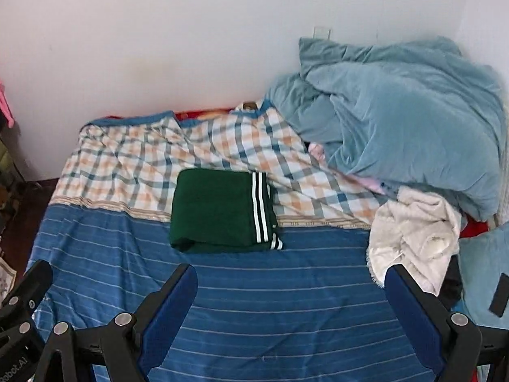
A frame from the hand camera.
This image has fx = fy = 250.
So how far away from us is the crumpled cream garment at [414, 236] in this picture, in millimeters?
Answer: 653
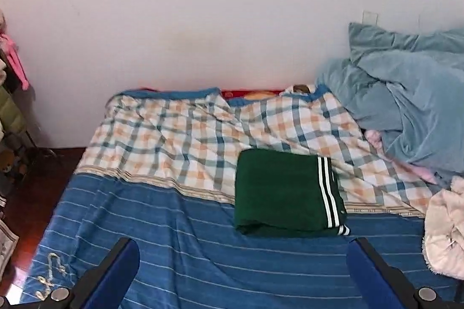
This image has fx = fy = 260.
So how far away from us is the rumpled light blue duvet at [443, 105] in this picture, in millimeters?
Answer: 582
